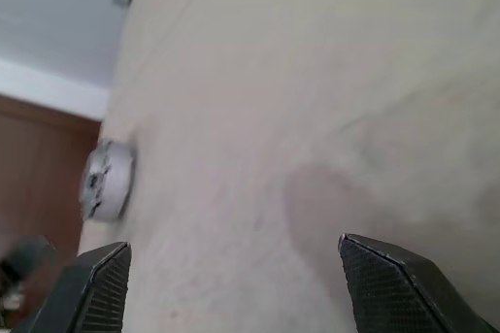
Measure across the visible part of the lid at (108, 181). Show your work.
True size ≈ 5.3 cm
Edge pixels: (82, 177), (131, 185)
Size in pixels = √((131 − 82)² + (185 − 177)²) = 50 px
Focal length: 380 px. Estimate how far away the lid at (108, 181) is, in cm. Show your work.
Distance = focal length × true size / size in pixels = 380 × 5.3 / 50 = 40.3 cm
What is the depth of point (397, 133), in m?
0.108
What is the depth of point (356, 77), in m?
0.128
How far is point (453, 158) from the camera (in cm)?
9.2
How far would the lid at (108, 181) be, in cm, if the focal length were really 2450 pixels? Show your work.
Distance = focal length × true size / size in pixels = 2450 × 5.3 / 50 = 259.7 cm
